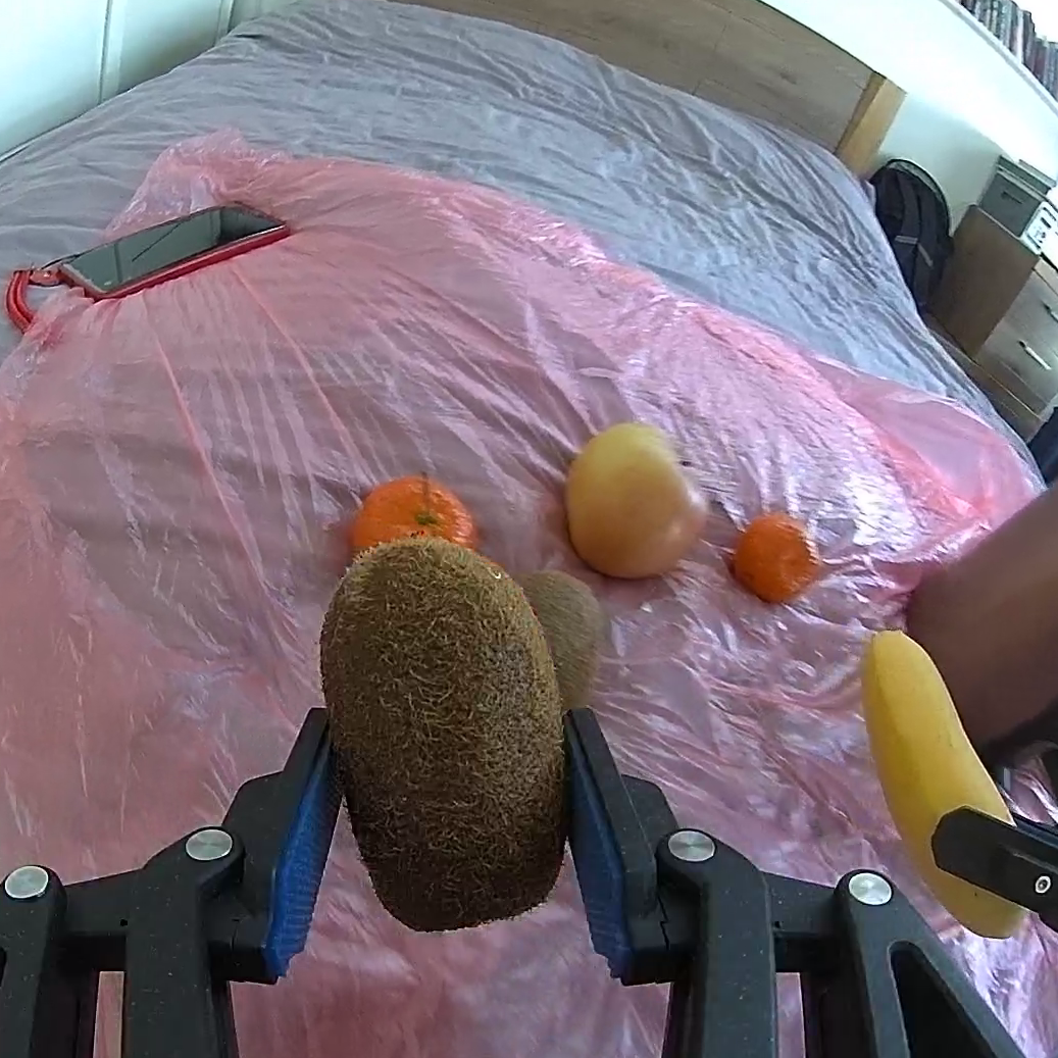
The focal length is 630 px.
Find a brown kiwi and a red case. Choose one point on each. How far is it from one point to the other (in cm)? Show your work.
Brown kiwi: at (442, 724), depth: about 8.8 cm
Red case: at (177, 250), depth: about 34.2 cm
Gap in the image plane: about 28.4 cm
Depth gap = 34.2 - 8.8 = 25.4 cm
Distance = sqrt(gap in the image plane^2 + depth gap^2) = sqrt(28.4^2 + 25.4^2) = 38.1 cm
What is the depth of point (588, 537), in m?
0.257
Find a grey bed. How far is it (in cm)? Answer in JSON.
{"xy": [543, 112], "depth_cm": 82.2}
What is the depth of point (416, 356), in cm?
29.3
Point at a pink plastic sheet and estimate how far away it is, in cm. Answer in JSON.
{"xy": [238, 490], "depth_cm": 22.9}
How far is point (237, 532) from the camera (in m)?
0.220
